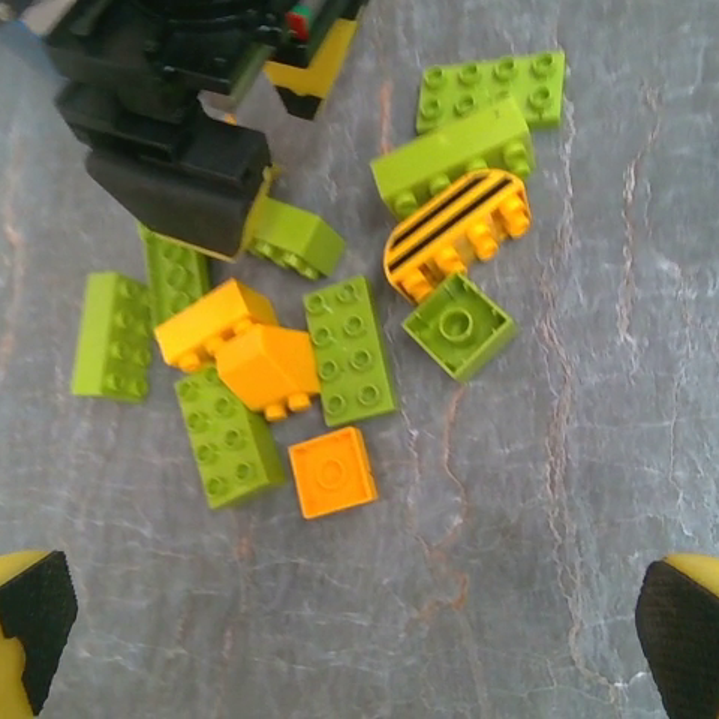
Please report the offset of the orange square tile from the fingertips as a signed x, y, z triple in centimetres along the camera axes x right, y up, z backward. (-0.7, -1.3, -15.8)
